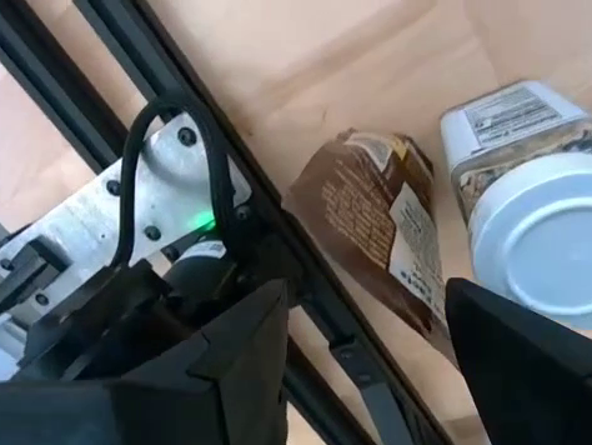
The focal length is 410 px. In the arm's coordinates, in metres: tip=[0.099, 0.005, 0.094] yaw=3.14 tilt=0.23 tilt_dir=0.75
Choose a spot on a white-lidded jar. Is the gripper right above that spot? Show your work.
White-lidded jar: pixel (571, 231)
Where the gripper would land: (381, 165)
Gap right in the image ≈ 0.046 m
Gap up in the image ≈ 0.025 m (measured in the arm's xy plane; from this camera angle, the point appears below the landing spot)
Image right, in the arm's axes = (cos(yaw), sin(yaw)) = (cos(3.14), sin(3.14)) = (-1.000, 0.002)
Image up, in the arm's axes = (-sin(yaw), cos(yaw)) = (-0.002, -1.000)
Move = gap right × image right + gap up × image up = 0.046 × (-1.000, 0.002) + 0.025 × (-0.002, -1.000) = (-0.046, -0.025) m
Goal = tip + move = (0.099, 0.005) + (-0.046, -0.025) = (0.053, -0.020) m
Length of the move = √((-0.046)² + (-0.025)²) = 0.052 m
Lined up (within 0.02 m)? 0.052 ≥ 0.02, so no
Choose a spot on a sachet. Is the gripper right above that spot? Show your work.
Sachet: pixel (384, 225)
Where the gripper would land: (381, 165)
Gap right in the image ≈ 0.004 m
Gap up in the image ≈ 0.014 m (measured in the arm's xy plane; from this camera angle, the point appears below the landing spot)
Image right, in the arm's axes = (cos(yaw), sin(yaw)) = (cos(3.14), sin(3.14)) = (-1.000, 0.002)
Image up, in the arm's axes = (-sin(yaw), cos(yaw)) = (-0.002, -1.000)
Move = gap right × image right + gap up × image up = 0.004 × (-1.000, 0.002) + 0.014 × (-0.002, -1.000) = (-0.004, -0.014) m
Goal = tip + move = (0.099, 0.005) + (-0.004, -0.014) = (0.095, -0.009) m
Length of the move = √((-0.004)² + (-0.014)²) = 0.015 m
Lined up (within 0.02 m)? 0.015 < 0.02, so yes
